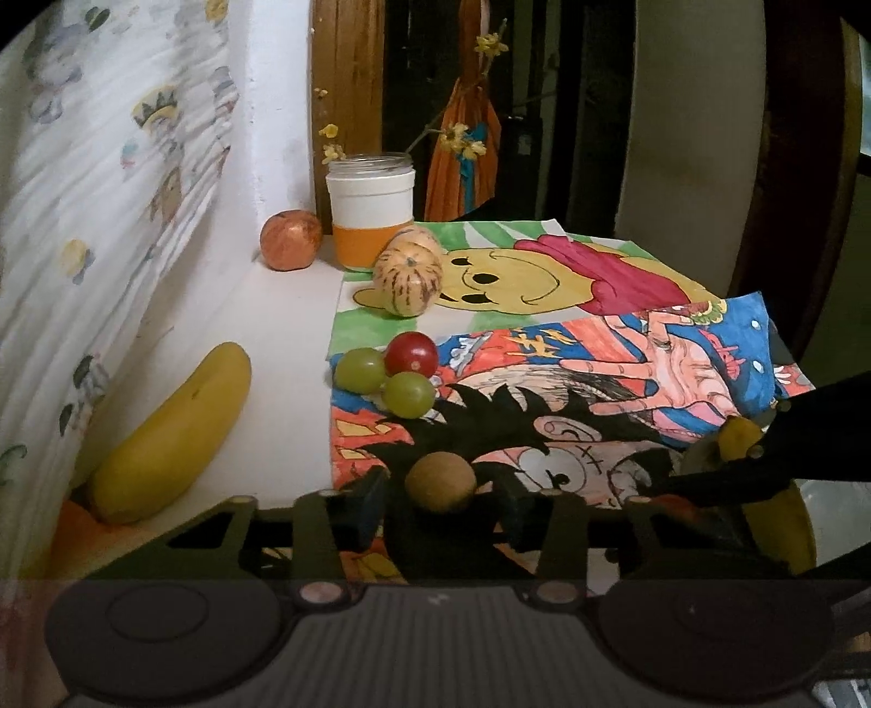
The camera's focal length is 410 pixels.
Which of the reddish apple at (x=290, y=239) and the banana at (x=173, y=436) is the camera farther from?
The reddish apple is more distant.
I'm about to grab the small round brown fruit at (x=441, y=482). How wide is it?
That'd be about 26 millimeters.
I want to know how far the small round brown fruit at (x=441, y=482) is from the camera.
About 148 millimeters from the camera.
